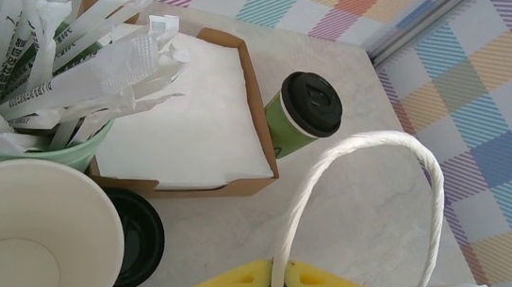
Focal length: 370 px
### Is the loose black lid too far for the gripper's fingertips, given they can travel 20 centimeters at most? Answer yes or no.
yes

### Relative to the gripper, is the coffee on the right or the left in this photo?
right

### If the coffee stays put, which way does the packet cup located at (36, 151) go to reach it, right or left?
right

